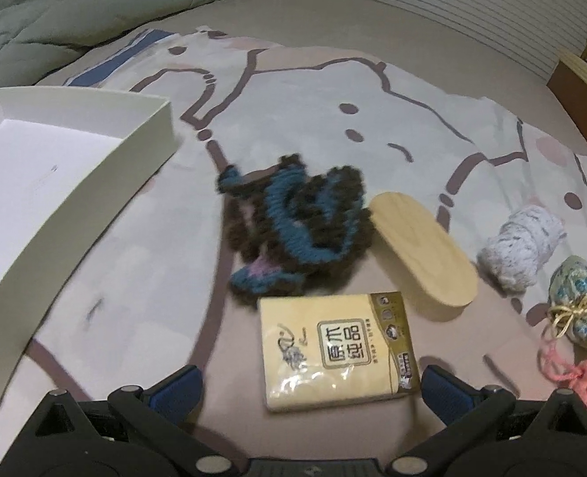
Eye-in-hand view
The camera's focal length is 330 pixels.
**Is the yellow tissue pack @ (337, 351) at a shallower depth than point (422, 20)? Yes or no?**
Yes

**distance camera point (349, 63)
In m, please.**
0.373 metres

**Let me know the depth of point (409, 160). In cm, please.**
26.7 centimetres

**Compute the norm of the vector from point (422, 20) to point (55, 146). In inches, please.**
35.0 inches

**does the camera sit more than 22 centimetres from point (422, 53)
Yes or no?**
Yes

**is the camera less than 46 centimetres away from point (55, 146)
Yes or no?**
Yes

